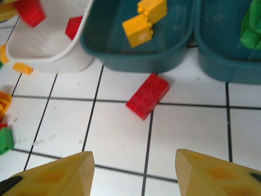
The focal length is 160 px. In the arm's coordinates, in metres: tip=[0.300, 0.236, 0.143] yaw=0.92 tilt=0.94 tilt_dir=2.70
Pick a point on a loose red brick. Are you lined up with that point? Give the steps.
Loose red brick: pixel (147, 96)
Where the gripper would land if it went straight down: (162, 168)
Error right in the image: about -0.009 m
Error up in the image: about 0.093 m
Image right, in the arm's axes = (cos(yaw), sin(yaw)) = (cos(0.92), sin(0.92)) = (0.606, 0.796)
Image up, in the arm's axes = (-sin(yaw), cos(yaw)) = (-0.796, 0.606)
Move = error right * image right + error up * image up = -0.009 * (0.606, 0.796) + 0.093 * (-0.796, 0.606) = (-0.079, 0.049) m
New position = tip + move = (0.300, 0.236) + (-0.079, 0.049) = (0.221, 0.285) m
Distance to move = sqrt((-0.079)^2 + 0.049^2) = 0.093 m
Lined up (within 0.02 m)? 0.093 >= 0.02, so no
